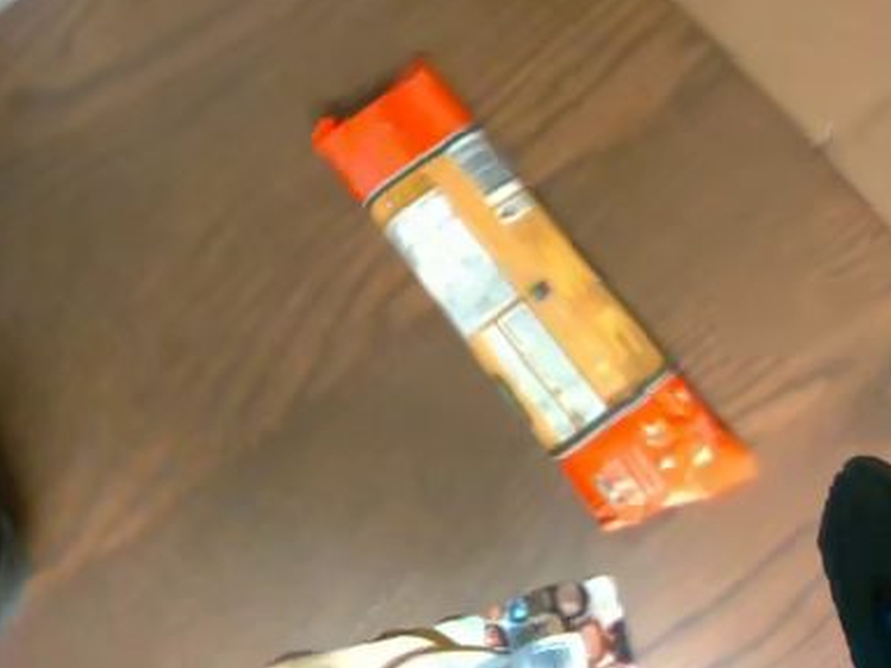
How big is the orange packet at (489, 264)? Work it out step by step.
Real size ~ 29.0 cm
Endpoints: (361, 109), (686, 502)
Size in pixels = sqrt((686 - 361)**2 + (502 - 109)**2) = 510 px
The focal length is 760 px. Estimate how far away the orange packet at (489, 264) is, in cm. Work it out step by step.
Depth = focal length * real size / size in pixels = 760 * 29.0 / 510 = 43.2 cm
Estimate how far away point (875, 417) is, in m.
0.433
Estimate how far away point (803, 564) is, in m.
0.421
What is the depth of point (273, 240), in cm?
47.8
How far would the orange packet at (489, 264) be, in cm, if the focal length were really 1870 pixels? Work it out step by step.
Depth = focal length * real size / size in pixels = 1870 * 29.0 / 510 = 106.3 cm
